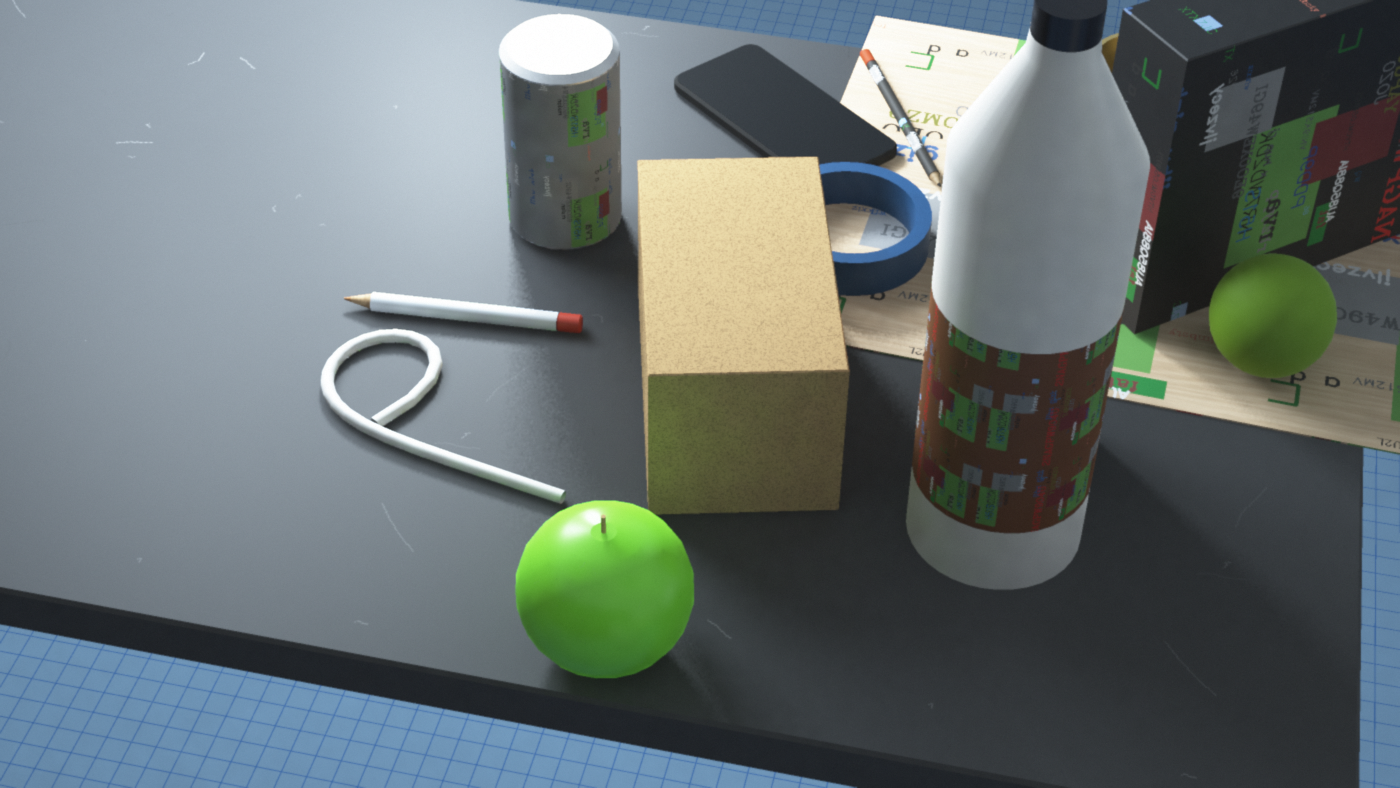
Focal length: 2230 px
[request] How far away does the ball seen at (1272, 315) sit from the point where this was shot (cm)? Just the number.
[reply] 116.3
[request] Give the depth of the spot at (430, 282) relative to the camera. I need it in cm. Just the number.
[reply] 126.0
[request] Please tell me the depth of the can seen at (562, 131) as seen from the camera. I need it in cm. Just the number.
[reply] 122.0
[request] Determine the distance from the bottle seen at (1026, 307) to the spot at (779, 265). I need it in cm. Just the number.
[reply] 18.5
